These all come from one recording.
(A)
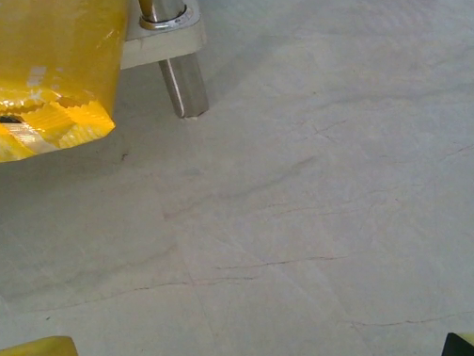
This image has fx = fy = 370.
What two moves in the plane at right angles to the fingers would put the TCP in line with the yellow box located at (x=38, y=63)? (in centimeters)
Left 8.8 cm / up 6.2 cm.
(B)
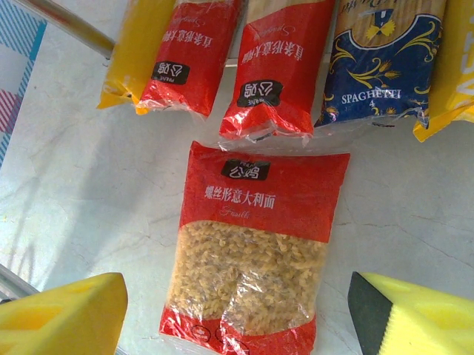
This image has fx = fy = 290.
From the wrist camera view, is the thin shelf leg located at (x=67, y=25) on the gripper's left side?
Yes.
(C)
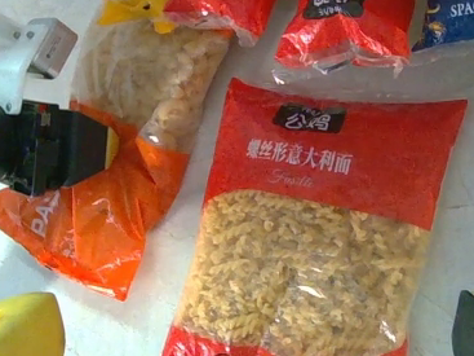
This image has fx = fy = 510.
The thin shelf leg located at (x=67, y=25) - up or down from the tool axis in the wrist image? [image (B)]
Up.
